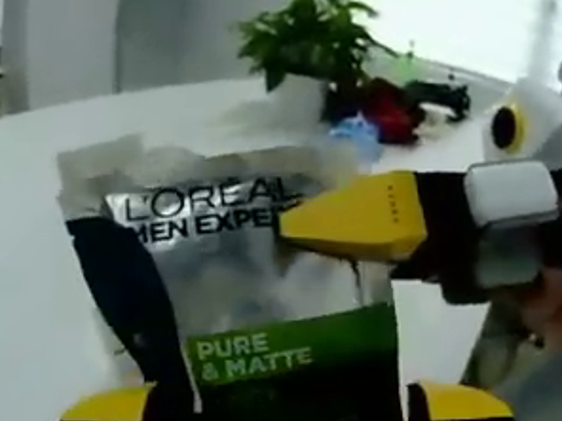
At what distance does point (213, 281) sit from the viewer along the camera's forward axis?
0.116 metres

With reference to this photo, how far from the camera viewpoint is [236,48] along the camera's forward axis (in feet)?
8.791

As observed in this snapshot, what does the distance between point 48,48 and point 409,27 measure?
7.506ft

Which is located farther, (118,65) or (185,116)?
(118,65)

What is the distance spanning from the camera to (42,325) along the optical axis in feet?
1.034

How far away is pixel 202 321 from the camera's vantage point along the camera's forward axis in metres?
0.112

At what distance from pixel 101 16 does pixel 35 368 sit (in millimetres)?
2877

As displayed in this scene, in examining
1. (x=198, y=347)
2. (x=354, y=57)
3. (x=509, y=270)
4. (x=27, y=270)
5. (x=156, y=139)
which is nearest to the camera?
(x=198, y=347)

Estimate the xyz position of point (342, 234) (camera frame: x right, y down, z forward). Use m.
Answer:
(0.019, 0.007, 0.125)

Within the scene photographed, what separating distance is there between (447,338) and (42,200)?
1.853ft

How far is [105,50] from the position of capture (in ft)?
8.586

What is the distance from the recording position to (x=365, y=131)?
817mm

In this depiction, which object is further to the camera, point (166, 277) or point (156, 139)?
point (156, 139)

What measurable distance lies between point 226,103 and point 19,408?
1048 millimetres

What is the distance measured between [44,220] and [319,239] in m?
0.482

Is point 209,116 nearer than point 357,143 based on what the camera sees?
No

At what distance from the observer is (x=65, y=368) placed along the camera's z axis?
0.278 meters

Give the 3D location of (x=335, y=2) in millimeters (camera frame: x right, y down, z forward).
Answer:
(143, -544, 948)

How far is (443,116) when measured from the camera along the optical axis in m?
1.085

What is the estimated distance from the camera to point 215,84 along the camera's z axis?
145.1 cm

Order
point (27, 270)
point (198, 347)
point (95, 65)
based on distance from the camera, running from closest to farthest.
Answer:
1. point (198, 347)
2. point (27, 270)
3. point (95, 65)

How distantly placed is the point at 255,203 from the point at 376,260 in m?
0.044

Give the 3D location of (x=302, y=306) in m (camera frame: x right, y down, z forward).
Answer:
(0.007, 0.029, 0.118)
